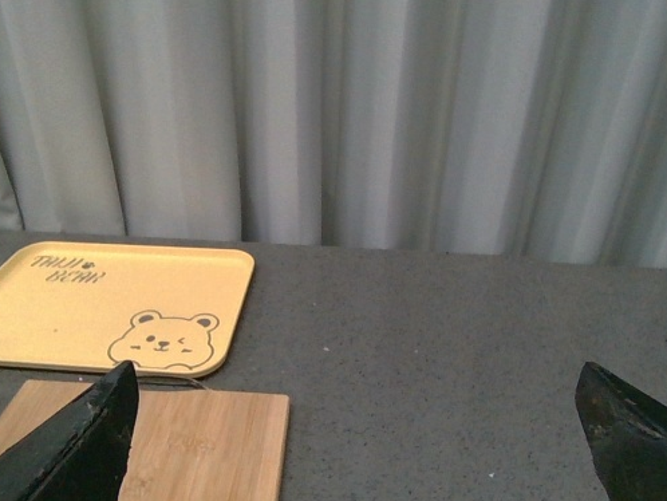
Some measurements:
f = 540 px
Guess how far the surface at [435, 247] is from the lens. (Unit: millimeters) 764 mm.
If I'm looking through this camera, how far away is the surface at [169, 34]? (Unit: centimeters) Close to 57.4 cm.
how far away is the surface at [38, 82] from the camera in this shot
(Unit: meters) Depth: 0.591 m.
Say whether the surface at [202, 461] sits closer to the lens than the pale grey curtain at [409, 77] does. Yes
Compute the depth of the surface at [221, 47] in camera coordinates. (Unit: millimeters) About 607 mm.
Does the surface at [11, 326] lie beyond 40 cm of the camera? Yes
